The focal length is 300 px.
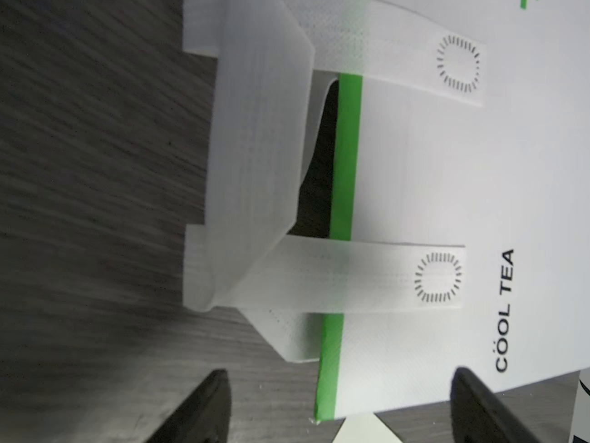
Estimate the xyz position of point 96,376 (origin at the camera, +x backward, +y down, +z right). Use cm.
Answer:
(-10.2, 4.3, -5.8)

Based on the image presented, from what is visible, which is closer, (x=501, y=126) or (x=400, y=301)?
(x=400, y=301)

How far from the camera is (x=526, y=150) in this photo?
137 mm

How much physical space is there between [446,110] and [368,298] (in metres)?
0.079

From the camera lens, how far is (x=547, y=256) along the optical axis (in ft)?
0.475

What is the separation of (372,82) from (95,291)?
110mm

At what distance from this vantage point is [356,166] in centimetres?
10.8

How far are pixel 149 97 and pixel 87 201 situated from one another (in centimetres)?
3.4

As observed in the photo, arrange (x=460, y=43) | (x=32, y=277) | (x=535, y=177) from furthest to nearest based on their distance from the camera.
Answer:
(x=535, y=177) > (x=460, y=43) > (x=32, y=277)

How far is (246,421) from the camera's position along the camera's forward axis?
0.432 feet

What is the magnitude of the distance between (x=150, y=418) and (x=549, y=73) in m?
0.222

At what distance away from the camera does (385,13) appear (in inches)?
4.10

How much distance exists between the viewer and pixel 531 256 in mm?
142

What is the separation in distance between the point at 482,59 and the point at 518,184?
59 millimetres

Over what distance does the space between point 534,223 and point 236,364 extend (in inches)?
6.09

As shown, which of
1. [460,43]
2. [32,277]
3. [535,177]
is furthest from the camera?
[535,177]

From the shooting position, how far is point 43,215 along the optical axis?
9.2 cm

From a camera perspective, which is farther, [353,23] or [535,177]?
[535,177]

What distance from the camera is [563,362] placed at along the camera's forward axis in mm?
154

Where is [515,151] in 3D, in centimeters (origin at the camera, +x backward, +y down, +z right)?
(-13.5, -3.2, 10.8)

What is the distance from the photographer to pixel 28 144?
0.290 ft

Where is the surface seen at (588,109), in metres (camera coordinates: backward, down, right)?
(-0.147, -0.058, 0.162)
